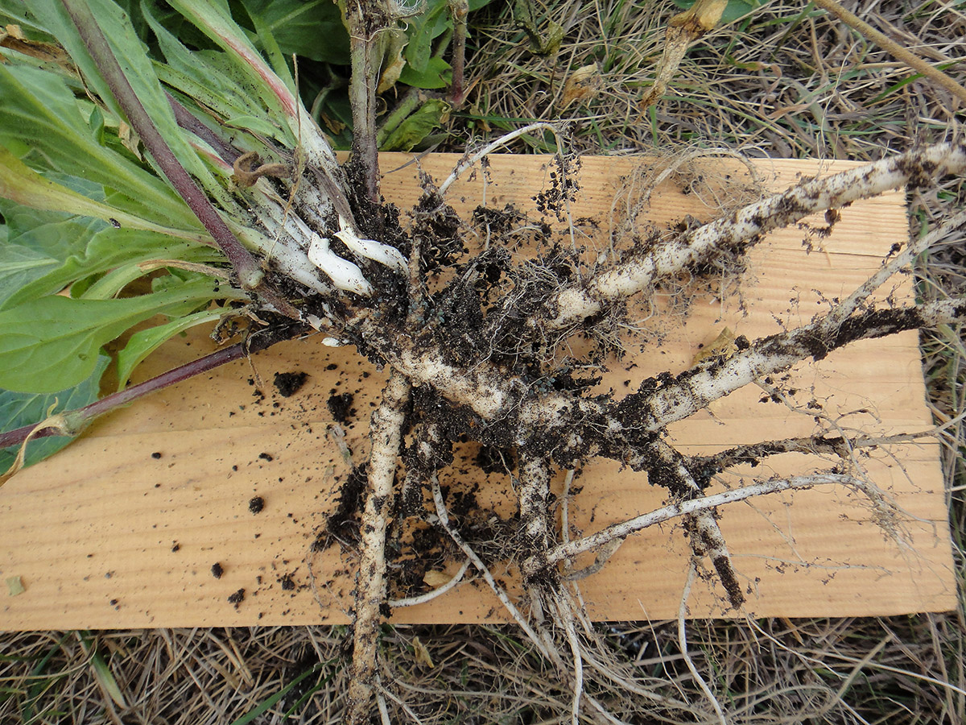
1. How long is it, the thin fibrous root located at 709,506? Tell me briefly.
Probably 3.7 inches.
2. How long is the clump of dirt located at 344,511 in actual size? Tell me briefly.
I'd guess 1.3 inches.
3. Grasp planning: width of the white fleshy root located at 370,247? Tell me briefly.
My estimate is 0.2 inches.
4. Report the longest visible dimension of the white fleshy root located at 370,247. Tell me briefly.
I'd guess 0.9 inches.
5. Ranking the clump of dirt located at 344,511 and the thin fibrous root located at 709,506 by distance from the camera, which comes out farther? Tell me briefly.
It would be the clump of dirt.
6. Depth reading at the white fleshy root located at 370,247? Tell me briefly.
Estimated at 7.6 inches.
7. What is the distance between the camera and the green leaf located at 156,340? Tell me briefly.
7.6 inches or so.
